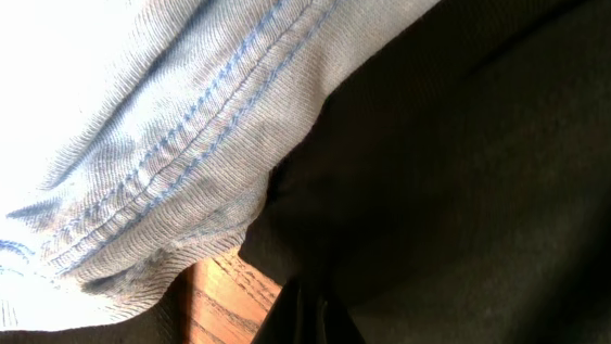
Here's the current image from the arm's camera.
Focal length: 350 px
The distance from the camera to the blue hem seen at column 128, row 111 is 7 cm.
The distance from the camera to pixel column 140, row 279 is 9 cm.
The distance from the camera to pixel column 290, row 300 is 8 cm.
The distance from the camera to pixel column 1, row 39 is 7 cm.
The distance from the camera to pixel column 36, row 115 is 8 cm.
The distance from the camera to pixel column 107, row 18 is 7 cm.
